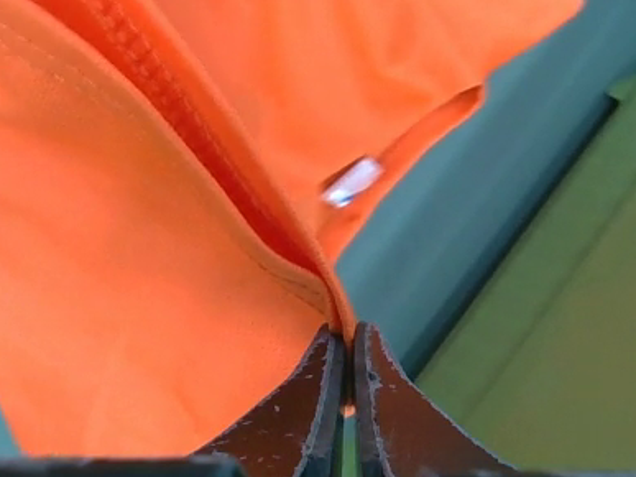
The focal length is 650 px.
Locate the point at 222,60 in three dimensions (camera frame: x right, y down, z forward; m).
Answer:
(-0.034, -0.065, 0.239)

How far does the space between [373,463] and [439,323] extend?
0.28 m

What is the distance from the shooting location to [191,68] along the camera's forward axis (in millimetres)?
169

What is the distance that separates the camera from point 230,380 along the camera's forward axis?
0.19m

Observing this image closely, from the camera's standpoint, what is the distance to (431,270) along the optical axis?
33.3cm

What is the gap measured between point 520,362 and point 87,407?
0.18m

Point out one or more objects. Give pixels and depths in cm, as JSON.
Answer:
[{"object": "orange cloth", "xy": [86, 208], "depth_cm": 19.1}]

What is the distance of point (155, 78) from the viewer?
0.572 ft

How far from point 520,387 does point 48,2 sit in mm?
231

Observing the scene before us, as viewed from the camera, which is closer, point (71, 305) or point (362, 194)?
point (71, 305)

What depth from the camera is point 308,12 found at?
25.0cm

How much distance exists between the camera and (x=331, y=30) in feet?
0.84

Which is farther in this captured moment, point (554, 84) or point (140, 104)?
point (554, 84)

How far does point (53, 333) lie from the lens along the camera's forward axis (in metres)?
0.20

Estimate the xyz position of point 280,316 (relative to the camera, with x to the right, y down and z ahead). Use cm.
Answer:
(-1.0, 2.2, 18.1)

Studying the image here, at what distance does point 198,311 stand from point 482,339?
0.17 m

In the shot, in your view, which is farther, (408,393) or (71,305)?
(71,305)

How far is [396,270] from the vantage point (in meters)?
0.32
